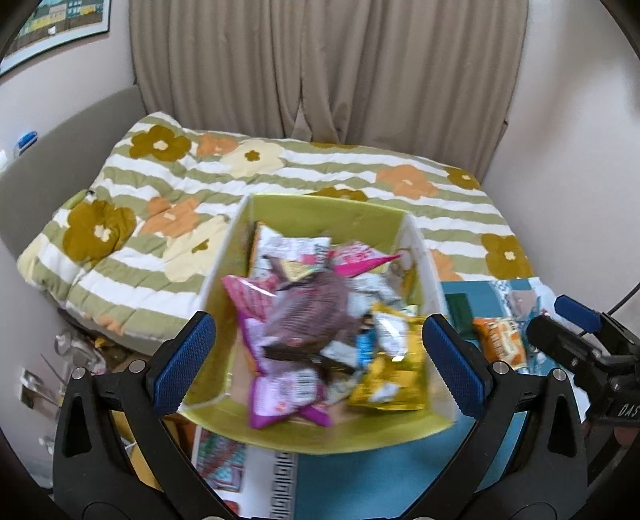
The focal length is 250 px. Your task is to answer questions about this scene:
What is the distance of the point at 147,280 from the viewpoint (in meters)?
0.569

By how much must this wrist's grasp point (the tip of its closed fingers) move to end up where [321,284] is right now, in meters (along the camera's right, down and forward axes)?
(0.003, 0.000, 0.108)

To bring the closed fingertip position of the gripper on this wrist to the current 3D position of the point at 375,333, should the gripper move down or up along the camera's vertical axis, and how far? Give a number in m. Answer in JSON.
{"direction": "down", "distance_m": 0.051}

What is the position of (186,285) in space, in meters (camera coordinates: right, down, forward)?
(-0.352, 0.097, 0.583)

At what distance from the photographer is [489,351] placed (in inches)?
12.29

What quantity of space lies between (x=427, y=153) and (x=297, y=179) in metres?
0.815

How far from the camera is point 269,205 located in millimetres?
369

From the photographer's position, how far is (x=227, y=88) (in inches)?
39.68

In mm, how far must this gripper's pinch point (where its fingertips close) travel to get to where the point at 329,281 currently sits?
110

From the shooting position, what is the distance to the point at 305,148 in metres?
1.135

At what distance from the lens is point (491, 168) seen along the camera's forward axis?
1.177 meters

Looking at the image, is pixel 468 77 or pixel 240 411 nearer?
pixel 240 411

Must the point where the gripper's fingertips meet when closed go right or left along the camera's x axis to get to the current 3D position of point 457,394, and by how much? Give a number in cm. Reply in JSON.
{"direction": "right", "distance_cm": 5.2}

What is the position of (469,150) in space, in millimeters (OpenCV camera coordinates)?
(902, -589, 1182)

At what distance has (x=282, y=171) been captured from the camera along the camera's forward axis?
0.986 metres

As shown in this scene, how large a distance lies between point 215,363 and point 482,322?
16.29 inches

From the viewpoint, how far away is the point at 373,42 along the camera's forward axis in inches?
34.48

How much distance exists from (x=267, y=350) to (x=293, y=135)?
1.187 metres

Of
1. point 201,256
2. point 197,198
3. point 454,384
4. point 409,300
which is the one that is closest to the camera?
point 454,384

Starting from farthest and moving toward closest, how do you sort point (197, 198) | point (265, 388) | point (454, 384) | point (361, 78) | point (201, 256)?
point (361, 78)
point (197, 198)
point (201, 256)
point (265, 388)
point (454, 384)

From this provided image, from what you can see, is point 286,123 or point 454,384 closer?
point 454,384

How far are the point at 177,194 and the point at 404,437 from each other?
96.6 centimetres

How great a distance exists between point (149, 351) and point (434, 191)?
1.259 meters

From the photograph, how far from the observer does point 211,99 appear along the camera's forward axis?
1033mm

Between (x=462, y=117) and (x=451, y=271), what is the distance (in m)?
0.980

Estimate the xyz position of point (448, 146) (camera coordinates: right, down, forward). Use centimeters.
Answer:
(75.5, -59.4, 119.9)

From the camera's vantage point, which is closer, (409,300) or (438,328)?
(438,328)
